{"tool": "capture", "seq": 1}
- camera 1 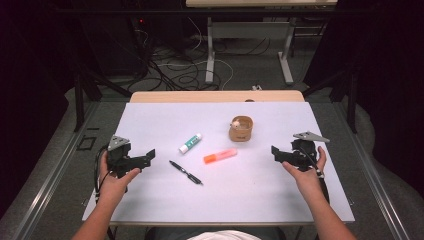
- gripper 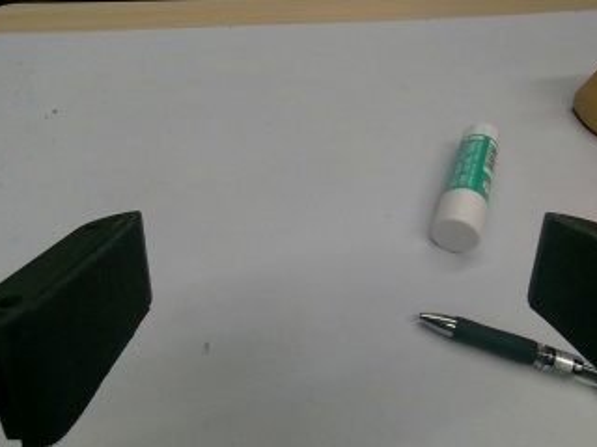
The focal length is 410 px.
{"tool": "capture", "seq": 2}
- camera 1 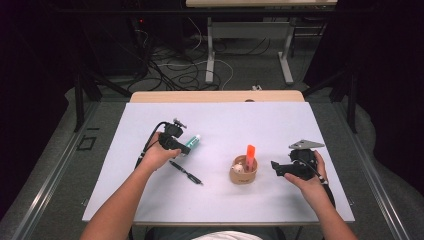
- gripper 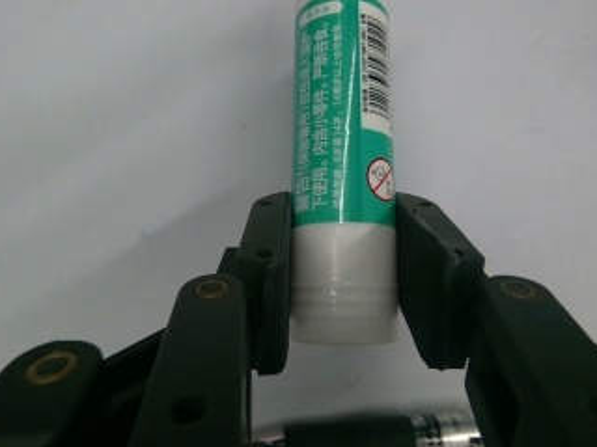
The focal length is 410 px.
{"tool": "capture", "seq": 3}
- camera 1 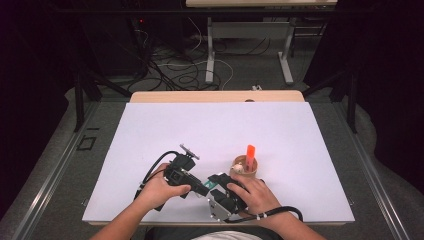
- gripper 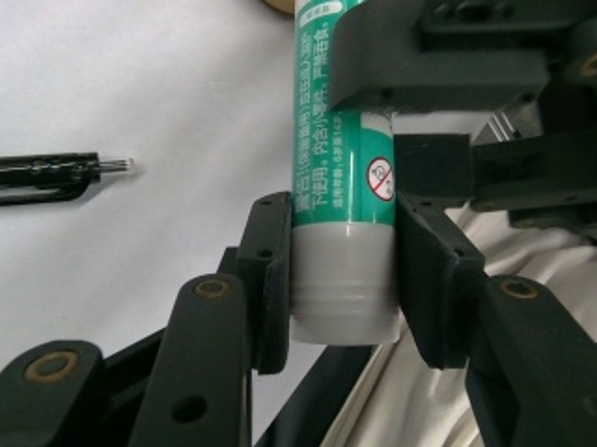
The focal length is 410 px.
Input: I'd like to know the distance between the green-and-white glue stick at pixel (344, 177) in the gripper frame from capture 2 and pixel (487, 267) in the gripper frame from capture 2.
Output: Around 8 cm
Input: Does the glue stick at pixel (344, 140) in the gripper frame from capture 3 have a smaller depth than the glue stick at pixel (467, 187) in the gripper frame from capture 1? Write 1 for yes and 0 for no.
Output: 1
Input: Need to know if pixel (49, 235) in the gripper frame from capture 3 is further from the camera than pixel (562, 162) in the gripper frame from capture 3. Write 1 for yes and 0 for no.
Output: 1
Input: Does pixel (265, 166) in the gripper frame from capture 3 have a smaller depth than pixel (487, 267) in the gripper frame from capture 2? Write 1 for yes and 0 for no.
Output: 0
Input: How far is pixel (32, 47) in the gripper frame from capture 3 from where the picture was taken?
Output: Around 14 cm
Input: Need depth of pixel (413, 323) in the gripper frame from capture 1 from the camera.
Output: Around 20 cm
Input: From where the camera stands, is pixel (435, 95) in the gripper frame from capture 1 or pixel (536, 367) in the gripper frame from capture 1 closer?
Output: Pixel (536, 367) in the gripper frame from capture 1
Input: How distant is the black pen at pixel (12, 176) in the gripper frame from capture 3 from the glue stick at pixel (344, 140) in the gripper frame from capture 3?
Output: Around 11 cm
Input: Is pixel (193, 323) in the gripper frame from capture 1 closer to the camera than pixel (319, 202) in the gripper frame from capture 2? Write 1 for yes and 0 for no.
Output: 0
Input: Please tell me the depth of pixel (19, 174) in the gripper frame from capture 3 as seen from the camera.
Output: Around 13 cm
